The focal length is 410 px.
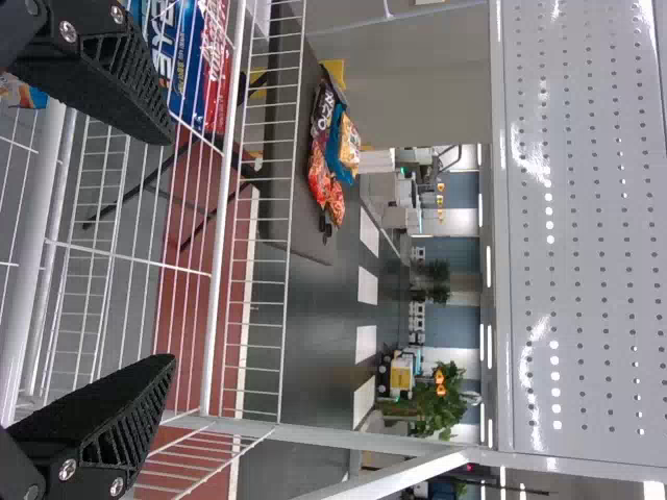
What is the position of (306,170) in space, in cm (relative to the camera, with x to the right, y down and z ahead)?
(-10.9, -27.1, 143.7)

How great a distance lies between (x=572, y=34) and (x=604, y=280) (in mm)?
285

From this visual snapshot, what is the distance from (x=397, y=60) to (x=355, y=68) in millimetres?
180

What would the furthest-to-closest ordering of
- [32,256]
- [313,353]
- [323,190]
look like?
[313,353] → [323,190] → [32,256]

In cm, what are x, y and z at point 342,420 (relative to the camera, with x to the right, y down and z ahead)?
(5.5, 223.4, 527.7)

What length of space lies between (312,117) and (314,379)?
325.3 centimetres

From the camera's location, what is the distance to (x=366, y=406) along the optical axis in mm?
6749

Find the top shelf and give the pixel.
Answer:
(216, 301)

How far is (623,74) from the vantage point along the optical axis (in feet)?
1.487

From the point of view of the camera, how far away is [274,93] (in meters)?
1.208

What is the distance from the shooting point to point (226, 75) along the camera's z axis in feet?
1.880

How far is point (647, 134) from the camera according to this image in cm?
43.9

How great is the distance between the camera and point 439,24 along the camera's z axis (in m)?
1.611

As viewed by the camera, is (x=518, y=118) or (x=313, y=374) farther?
(x=313, y=374)

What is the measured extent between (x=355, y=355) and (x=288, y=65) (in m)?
5.189

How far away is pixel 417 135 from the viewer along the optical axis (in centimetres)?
224.9

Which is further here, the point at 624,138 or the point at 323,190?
the point at 323,190

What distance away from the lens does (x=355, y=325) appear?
599.2 cm
